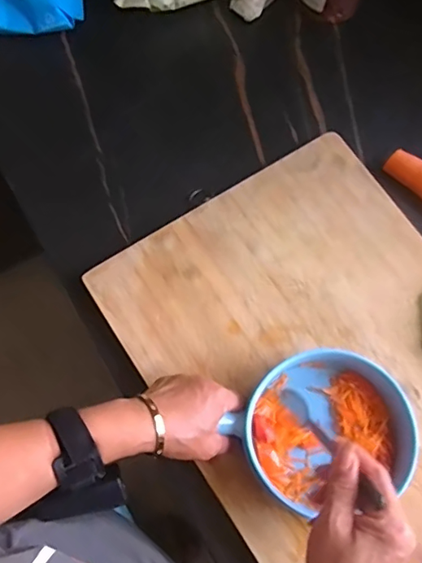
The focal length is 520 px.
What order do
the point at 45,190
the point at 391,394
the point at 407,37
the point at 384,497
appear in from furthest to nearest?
1. the point at 407,37
2. the point at 45,190
3. the point at 391,394
4. the point at 384,497

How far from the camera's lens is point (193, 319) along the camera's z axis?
0.545 metres

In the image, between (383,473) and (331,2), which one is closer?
(383,473)

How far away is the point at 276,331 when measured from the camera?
0.551 meters

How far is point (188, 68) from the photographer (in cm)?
66.4

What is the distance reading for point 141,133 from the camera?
63.3cm

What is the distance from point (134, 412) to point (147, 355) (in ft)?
0.380

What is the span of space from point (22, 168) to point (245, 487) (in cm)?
43.8

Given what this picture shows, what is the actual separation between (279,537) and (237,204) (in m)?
0.346

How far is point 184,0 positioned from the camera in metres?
0.669

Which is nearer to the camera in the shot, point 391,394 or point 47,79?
point 391,394

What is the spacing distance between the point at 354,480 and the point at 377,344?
0.663ft

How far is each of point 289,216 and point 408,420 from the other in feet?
0.807

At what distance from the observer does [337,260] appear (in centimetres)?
58.4

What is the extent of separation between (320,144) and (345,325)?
213 mm

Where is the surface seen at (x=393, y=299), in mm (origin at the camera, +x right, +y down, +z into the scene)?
(192, 21, 571)

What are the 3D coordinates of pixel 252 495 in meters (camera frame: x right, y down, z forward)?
(0.040, 0.206, 0.492)

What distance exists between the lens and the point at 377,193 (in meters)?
0.618

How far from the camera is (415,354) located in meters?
0.553

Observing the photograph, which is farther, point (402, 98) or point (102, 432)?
point (402, 98)

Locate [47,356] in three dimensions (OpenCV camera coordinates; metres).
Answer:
(-0.386, 0.179, 1.201)

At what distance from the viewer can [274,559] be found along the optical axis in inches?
18.68

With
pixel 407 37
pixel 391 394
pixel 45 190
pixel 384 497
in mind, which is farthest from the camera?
pixel 407 37
